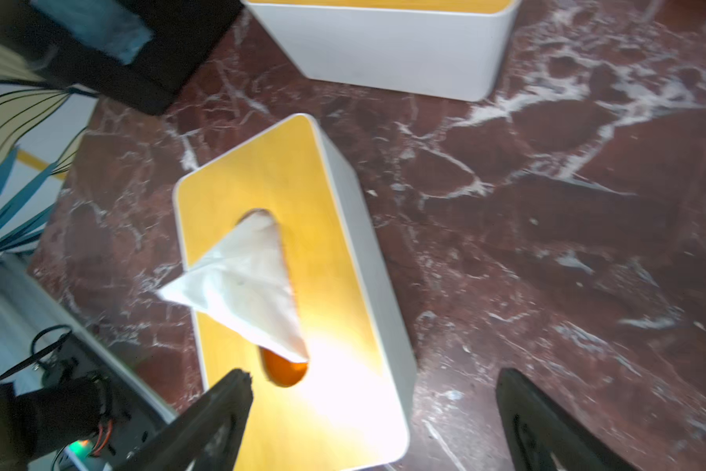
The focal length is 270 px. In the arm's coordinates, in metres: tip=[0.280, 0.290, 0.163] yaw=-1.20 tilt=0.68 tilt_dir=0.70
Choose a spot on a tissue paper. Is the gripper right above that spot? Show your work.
Tissue paper: at (236, 283)
Going straight down, the gripper lands at: (414, 322)
Gap right in the picture ≈ -0.089 m
Gap up in the picture ≈ 0.031 m
Picture right, in the arm's axes = (cos(yaw), sin(yaw)) = (cos(-1.20), sin(-1.20)) = (0.362, -0.932)
Picture up, in the arm's axes = (-sin(yaw), cos(yaw)) = (0.932, 0.362)
Move = gap right * picture right + gap up * picture up = -0.089 * (0.362, -0.932) + 0.031 * (0.932, 0.362) = (-0.003, 0.094) m
Target = tip + move = (0.280, 0.290) + (-0.003, 0.094) = (0.277, 0.384) m
Distance to move = sqrt((-0.003)^2 + 0.094^2) = 0.094 m
Lined up (within 0.02 m)? 0.094 >= 0.02, so no
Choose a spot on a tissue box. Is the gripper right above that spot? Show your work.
Tissue box: at (414, 46)
Going straight down, the gripper lands at: (414, 322)
Gap right in the picture ≈ 0.011 m
Gap up in the picture ≈ 0.200 m
Picture right, in the arm's axes = (cos(yaw), sin(yaw)) = (cos(-1.20), sin(-1.20)) = (0.362, -0.932)
Picture up, in the arm's axes = (-sin(yaw), cos(yaw)) = (0.932, 0.362)
Move = gap right * picture right + gap up * picture up = 0.011 * (0.362, -0.932) + 0.200 * (0.932, 0.362) = (0.190, 0.062) m
Target = tip + move = (0.280, 0.290) + (0.190, 0.062) = (0.470, 0.352) m
Distance to move = sqrt(0.190^2 + 0.062^2) = 0.200 m
Lined up (within 0.02 m)? 0.200 >= 0.02, so no
